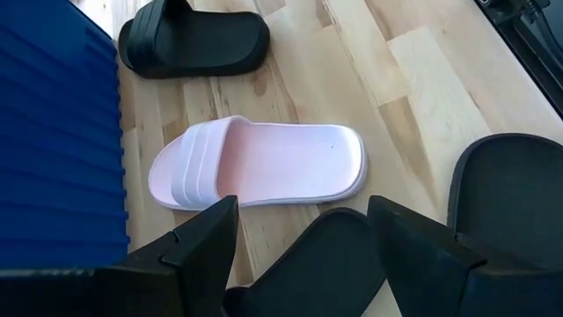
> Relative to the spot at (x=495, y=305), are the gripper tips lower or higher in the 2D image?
higher
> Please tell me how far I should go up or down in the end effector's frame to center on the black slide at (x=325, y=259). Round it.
12 centimetres down
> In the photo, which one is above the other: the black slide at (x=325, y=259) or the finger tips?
the finger tips
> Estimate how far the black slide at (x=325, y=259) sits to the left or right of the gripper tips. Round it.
3 centimetres to the right
